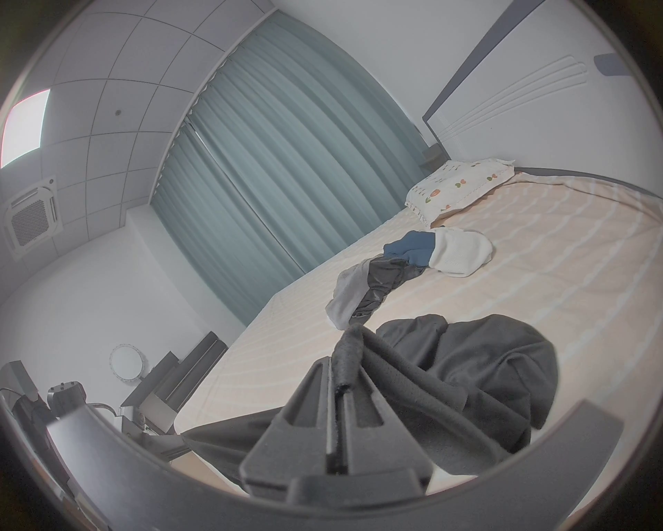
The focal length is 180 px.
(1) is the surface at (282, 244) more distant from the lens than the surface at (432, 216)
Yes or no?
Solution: yes
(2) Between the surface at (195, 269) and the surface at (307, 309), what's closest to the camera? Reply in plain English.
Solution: Pretty sure it's the surface at (307, 309).
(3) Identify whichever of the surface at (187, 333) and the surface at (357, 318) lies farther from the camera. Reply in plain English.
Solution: The surface at (187, 333), I'd say.
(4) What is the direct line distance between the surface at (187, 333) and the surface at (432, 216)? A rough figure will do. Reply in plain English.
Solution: 11 ft or so.
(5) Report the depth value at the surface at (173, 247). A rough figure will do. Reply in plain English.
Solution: Roughly 8 ft.
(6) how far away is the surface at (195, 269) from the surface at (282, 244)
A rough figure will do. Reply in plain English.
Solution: roughly 6 ft
